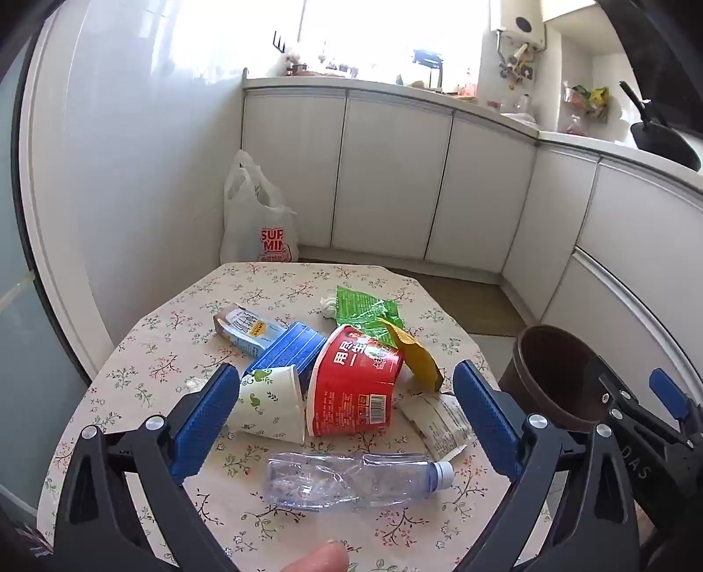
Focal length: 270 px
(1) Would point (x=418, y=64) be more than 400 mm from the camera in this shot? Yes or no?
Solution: yes
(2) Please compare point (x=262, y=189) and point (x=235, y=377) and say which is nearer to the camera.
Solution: point (x=235, y=377)
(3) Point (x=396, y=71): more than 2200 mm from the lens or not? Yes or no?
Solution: no
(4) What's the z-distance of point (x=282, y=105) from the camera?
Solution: 827 mm
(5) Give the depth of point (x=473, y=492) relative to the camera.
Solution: 217 mm
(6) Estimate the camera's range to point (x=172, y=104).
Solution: 463 mm
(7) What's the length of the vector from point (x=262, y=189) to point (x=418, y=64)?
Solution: 1003 mm
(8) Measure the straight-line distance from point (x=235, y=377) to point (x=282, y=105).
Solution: 1050 mm
